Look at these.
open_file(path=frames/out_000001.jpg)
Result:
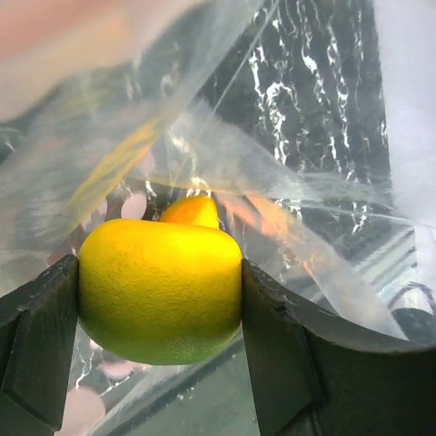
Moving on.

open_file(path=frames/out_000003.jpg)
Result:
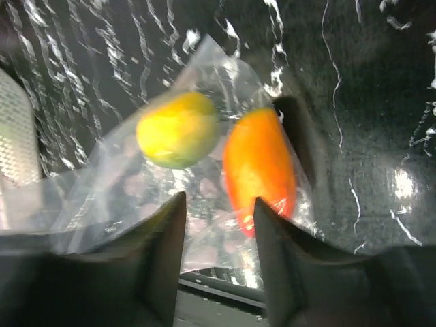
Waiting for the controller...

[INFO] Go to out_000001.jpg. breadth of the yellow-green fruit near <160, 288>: 5.9 cm
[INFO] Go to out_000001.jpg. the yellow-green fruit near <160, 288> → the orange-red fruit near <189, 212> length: 15.5 cm
